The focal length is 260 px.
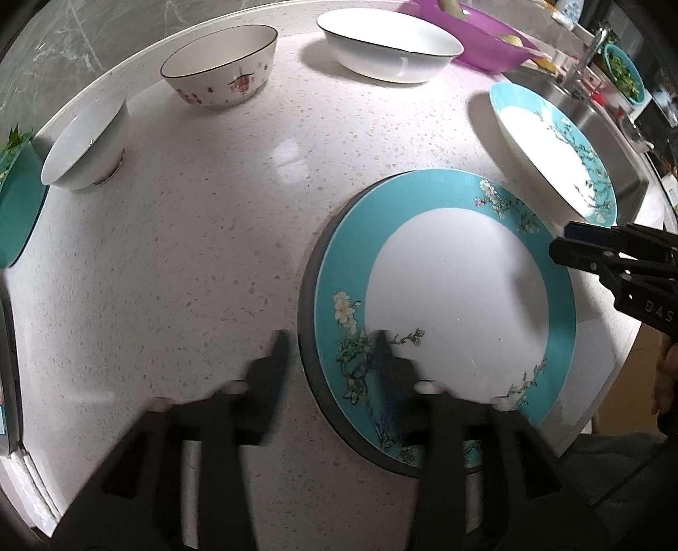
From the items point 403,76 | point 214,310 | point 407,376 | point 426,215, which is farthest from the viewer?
point 403,76

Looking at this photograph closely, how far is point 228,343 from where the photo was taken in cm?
12.8

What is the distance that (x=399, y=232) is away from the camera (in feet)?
0.497

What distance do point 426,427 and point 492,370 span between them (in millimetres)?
93

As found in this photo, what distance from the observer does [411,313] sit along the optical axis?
5.33 inches

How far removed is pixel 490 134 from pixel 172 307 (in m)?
0.292

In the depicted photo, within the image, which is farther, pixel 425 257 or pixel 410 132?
pixel 410 132

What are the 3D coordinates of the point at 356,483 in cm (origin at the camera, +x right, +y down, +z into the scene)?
(1.4, 11.3, 10.5)

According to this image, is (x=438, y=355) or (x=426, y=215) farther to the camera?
(x=426, y=215)

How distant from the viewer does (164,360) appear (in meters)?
0.123

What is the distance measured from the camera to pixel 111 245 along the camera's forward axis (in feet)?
0.473

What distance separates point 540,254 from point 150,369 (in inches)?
10.75

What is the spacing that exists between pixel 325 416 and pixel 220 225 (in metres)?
0.123

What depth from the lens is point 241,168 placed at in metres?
0.163

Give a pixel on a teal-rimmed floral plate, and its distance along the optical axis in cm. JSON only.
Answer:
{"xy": [448, 305], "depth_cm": 13.7}

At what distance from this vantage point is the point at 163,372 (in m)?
0.121

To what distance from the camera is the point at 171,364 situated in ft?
0.402

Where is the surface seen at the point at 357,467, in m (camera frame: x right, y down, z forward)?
(0.014, 0.102, 0.109)
